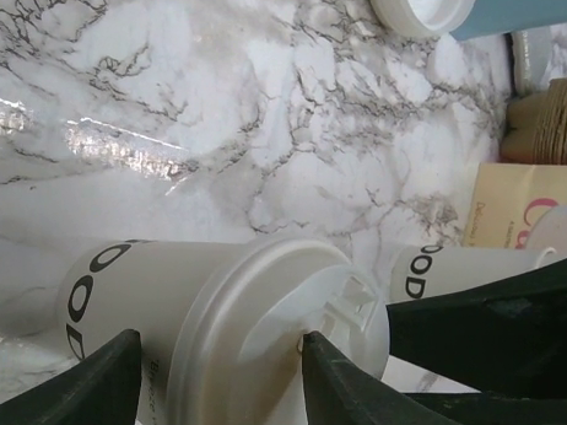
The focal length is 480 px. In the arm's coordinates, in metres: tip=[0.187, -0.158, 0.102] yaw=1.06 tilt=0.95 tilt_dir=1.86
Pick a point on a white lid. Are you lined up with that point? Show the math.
White lid: pixel (236, 410)
Going straight down, the gripper lands at: (220, 342)
Gap right in the picture ~ -0.012 m (measured in the arm's xy plane; from this camera angle, the point appears right of the landing spot)
Gap up in the picture ~ -0.010 m
Picture right, in the arm's axes = (cos(yaw), sin(yaw)) = (cos(1.06), sin(1.06)) = (0.489, 0.872)
Picture up, in the arm's axes = (-sin(yaw), cos(yaw)) = (-0.872, 0.489)
Move = gap right * picture right + gap up * picture up = -0.012 * (0.489, 0.872) + (-0.010) * (-0.872, 0.489) = (0.003, -0.015) m
Goal = tip + move = (0.187, -0.158) + (0.003, -0.015) = (0.190, -0.173) m
Distance to move = sqrt(0.003**2 + (-0.015)**2) = 0.015 m
Lined up (within 0.02 m)? 0.015 < 0.02, so yes
